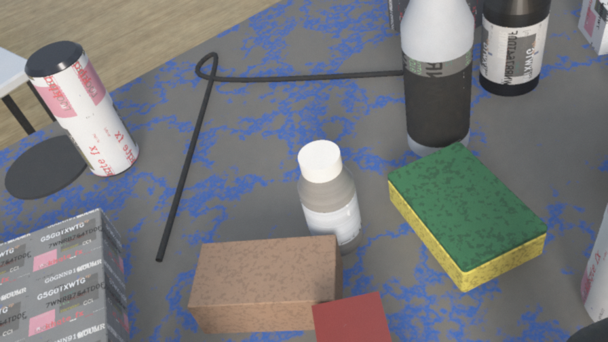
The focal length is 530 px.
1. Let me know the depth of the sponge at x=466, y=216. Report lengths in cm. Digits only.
38.8
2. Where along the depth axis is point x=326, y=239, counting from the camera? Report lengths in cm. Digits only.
38.7
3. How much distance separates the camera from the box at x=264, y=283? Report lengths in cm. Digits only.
37.0
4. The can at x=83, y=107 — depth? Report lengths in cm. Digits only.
48.1
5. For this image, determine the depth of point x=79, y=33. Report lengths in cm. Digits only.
244.9
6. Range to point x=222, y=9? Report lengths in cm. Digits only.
234.6
